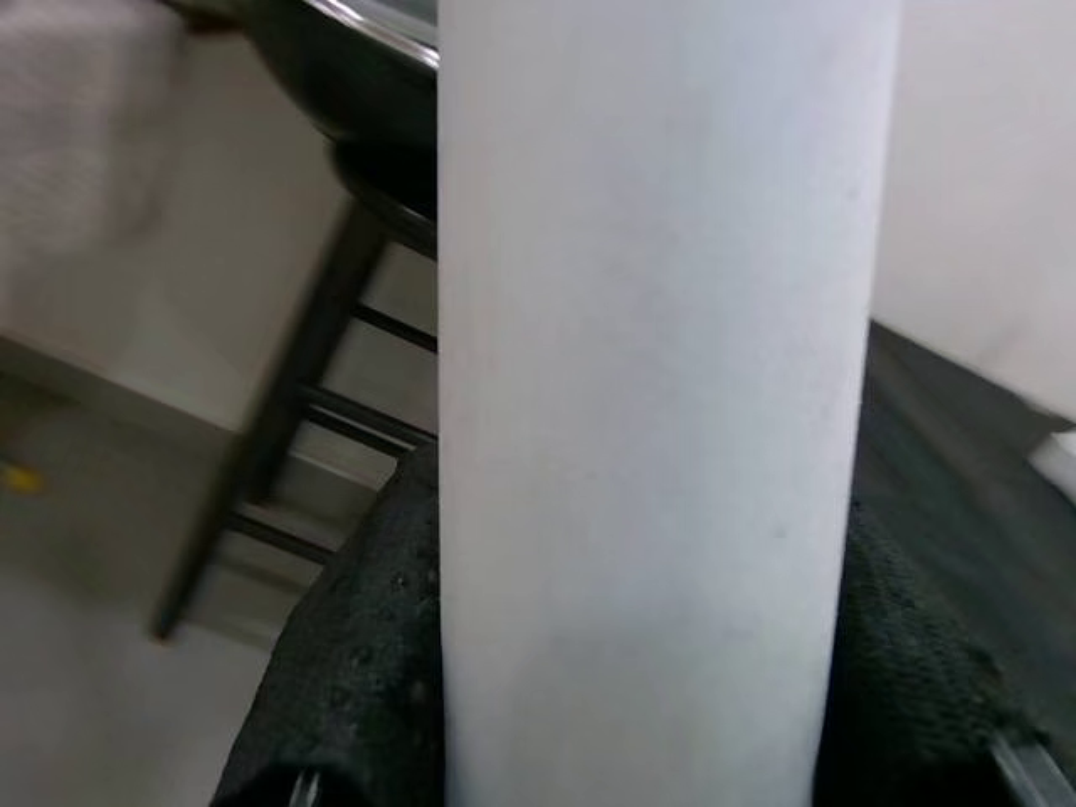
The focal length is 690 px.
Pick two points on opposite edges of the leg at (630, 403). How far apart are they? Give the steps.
Actual span ≈ 3.7 cm
Edges: (439, 403), (859, 403)
Apparent span = 859 - 439 = 420 px
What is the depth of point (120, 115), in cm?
53.2
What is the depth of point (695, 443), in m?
0.05
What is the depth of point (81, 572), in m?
0.85
